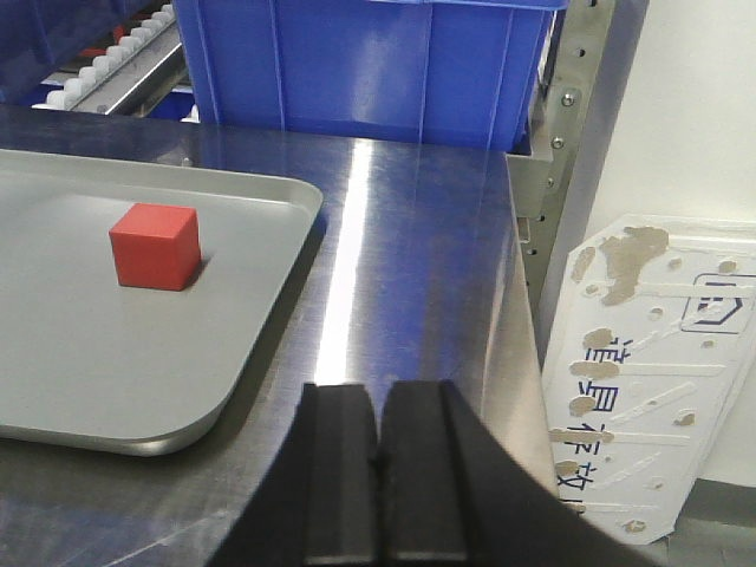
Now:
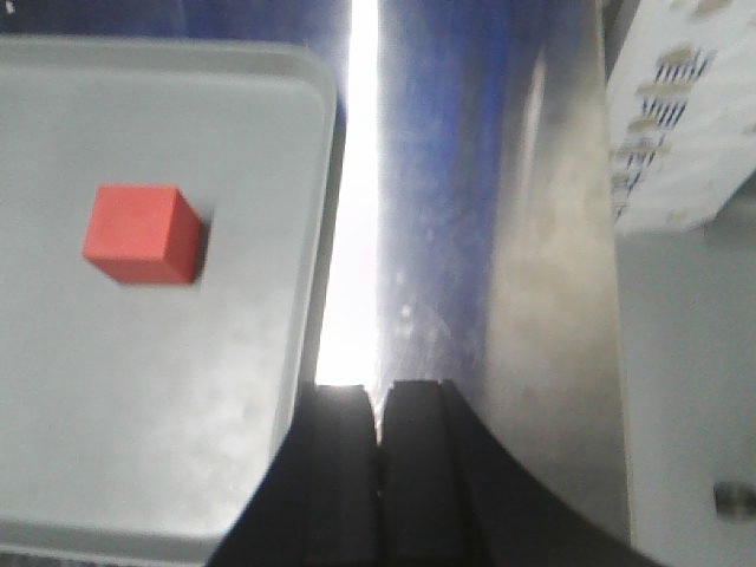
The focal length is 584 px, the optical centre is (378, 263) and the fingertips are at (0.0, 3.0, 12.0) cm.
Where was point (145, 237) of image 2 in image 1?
[162, 227]
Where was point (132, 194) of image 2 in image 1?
[160, 208]
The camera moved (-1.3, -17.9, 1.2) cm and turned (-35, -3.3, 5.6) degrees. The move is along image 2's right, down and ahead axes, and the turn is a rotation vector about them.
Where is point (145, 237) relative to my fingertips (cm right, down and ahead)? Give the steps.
In image 1: (162, 227)
Lens distortion: small
Without the rotation = (162, 227) rotated by (35, 3.3, -5.6) degrees = (127, -166)
Shift in y = -166 - 237 = -403 px
Pixels from centre = -166 - 263 = -429 px
Depth = (focal length * move down - pixels from centre * move ahead) / shift = (584 * (-17.9) - (-429) * 1.2) / (-403) = (-10453.6 - (-514.8)) / (-403) = -9938.8 / (-403) = 24.7 cm
Right of the camera = (x - centre x) * depth / focal length = (145 - 378) * 24.7 / 584 = -9.9 cm
Down from the camera = (y - centre y) * depth / focal length = (237 - 263) * 24.7 / 584 = -1.1 cm
Offset = (right, down, depth) - fingertips = (-9.9, -1.1, 24.7) - (0.0, 3.0, 12.0) = (-9.9, -4.1, 12.7) cm
Between the fingers? no
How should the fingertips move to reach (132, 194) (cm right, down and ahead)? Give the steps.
In image 1: (160, 208)
Lens distortion: small
Without the rotation = (160, 208) rotated by (35, 3.3, -5.6) degrees = (116, -195)
Shift in y = -195 - 194 = -389 px
Pixels from centre = -195 - 263 = -458 px
Depth = (focal length * move down - pixels from centre * move ahead) / shift = (584 * (-17.9) - (-458) * 1.2) / (-389) = (-10453.6 - (-549.6)) / (-389) = -9904 / (-389) = 25.5 cm
Right of the camera = (x - centre x) * depth / focal length = (132 - 378) * 25.5 / 584 = -10.7 cm
Down from the camera = (y - centre y) * depth / focal length = (194 - 263) * 25.5 / 584 = -3.0 cm
Offset = (right, down, depth) - fingertips = (-10.7, -3.0, 25.5) - (0.0, 3.0, 12.0) = (-10.7, -6.0, 13.5) cm
Between the fingers? no
